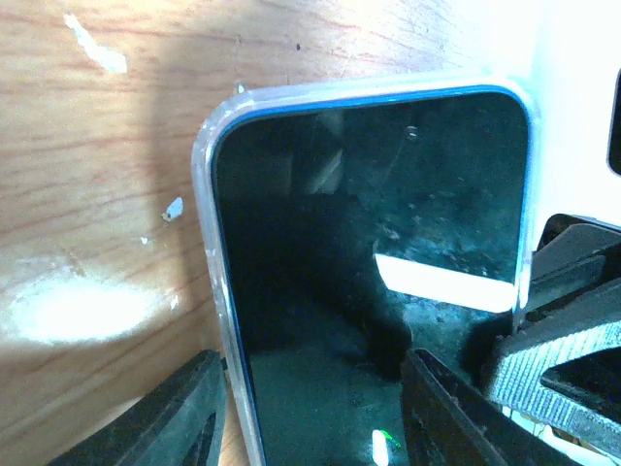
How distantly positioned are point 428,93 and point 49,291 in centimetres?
8.0

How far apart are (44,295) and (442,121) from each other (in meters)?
0.083

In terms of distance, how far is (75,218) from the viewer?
0.211ft

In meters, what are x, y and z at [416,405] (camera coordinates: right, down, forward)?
(0.024, 0.037, 0.082)

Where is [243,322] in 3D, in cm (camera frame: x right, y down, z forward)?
(-1.5, 2.0, 8.6)

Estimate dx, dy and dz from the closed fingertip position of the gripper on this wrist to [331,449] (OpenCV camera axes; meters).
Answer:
(0.005, 0.024, 0.008)

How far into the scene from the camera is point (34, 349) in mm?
62

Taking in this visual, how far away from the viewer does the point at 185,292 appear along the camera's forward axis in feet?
0.284

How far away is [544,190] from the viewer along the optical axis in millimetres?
620

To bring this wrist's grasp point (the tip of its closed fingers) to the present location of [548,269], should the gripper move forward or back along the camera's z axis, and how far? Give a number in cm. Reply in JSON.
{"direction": "forward", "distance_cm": 2.2}

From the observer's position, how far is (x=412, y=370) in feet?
0.273

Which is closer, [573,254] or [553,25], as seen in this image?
[573,254]

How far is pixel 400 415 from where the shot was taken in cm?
10.2

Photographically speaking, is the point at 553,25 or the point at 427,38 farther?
the point at 553,25

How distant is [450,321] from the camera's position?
9.6cm

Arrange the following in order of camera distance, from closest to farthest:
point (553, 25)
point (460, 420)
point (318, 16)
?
point (460, 420) < point (318, 16) < point (553, 25)

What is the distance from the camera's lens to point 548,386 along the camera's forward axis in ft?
0.340

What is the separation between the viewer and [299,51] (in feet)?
0.352

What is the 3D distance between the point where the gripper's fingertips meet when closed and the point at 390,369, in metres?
0.020

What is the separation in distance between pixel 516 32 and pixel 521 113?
1.347ft

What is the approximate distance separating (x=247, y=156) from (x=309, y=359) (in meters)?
0.050

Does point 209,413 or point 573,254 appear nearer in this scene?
point 209,413

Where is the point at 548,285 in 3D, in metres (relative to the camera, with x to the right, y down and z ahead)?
(0.073, 0.016, 0.113)

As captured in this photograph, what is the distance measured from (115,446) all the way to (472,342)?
0.084m

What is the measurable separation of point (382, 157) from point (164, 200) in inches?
1.84

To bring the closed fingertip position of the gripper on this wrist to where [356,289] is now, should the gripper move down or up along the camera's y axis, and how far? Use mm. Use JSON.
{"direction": "up", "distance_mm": 22}

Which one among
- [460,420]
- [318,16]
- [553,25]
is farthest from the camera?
[553,25]
